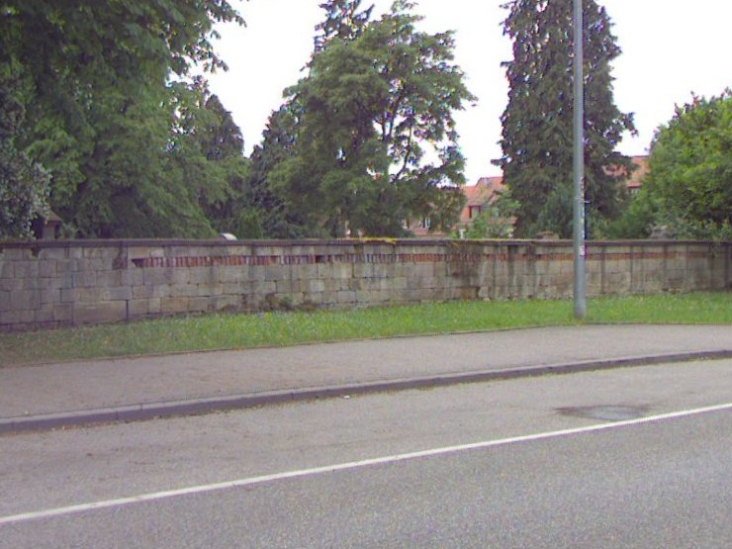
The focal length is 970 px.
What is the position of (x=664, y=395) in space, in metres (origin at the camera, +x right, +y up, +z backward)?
(2.91, -1.14, -10.51)

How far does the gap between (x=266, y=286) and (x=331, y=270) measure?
160 centimetres

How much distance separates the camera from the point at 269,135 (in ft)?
230

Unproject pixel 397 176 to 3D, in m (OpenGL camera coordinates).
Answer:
(1.73, 5.69, -59.54)

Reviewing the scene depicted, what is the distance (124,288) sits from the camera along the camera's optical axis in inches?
609

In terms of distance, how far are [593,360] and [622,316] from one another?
16.0 feet

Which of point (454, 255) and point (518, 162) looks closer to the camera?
point (454, 255)

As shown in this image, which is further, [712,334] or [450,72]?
[450,72]

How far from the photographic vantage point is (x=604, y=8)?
56774 millimetres

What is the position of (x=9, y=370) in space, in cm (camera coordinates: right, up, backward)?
(-386, -102, -1019)

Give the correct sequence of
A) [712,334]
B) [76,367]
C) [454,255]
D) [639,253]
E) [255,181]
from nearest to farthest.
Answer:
[76,367], [712,334], [454,255], [639,253], [255,181]

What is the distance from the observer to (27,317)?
47.0 feet

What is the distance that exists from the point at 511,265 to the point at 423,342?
30.0 feet

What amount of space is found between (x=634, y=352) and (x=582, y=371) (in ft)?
6.90

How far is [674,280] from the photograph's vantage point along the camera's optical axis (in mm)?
27162

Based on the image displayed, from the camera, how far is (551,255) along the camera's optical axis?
23305 millimetres

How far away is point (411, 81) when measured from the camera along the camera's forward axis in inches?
2102

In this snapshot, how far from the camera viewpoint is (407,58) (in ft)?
178

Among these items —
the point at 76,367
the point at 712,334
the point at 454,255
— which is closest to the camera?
the point at 76,367

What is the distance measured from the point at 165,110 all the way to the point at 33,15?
2419cm

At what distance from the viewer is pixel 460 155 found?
60963 mm

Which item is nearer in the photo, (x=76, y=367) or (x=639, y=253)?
(x=76, y=367)

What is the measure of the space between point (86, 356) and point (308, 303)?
720 cm
